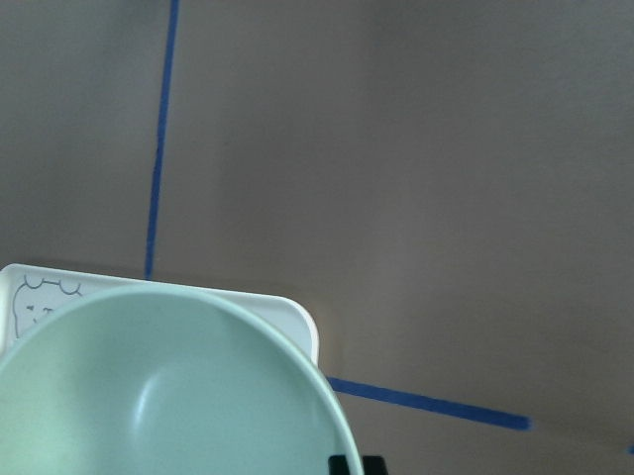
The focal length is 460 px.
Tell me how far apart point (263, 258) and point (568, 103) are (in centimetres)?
24.6

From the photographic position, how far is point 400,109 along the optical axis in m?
0.341

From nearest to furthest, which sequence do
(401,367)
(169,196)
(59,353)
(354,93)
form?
(59,353) → (401,367) → (354,93) → (169,196)

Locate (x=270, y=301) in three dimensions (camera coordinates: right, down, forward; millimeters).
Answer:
(-38, 52, 367)

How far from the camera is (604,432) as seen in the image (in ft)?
0.898

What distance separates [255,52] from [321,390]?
311 millimetres

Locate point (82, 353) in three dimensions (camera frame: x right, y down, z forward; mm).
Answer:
(-95, 48, 185)

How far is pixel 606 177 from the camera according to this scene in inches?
11.24

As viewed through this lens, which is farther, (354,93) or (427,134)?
(354,93)

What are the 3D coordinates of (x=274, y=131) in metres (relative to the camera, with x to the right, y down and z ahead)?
(-0.036, -0.088, 0.383)

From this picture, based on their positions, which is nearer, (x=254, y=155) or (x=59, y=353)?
(x=59, y=353)

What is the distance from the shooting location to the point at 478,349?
0.306 m

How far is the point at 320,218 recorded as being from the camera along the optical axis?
36.0cm

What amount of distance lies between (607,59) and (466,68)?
87 millimetres

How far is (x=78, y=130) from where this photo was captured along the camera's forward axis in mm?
476

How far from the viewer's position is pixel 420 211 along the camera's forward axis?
0.329 meters

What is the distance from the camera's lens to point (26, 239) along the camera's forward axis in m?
0.493

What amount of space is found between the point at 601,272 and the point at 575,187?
5.6 centimetres

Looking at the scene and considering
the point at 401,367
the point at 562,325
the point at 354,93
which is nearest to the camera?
the point at 562,325

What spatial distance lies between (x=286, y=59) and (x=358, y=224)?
15.4 cm

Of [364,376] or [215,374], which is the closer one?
[215,374]

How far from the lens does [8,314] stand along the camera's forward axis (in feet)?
1.608

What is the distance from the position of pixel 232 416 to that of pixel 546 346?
0.207m
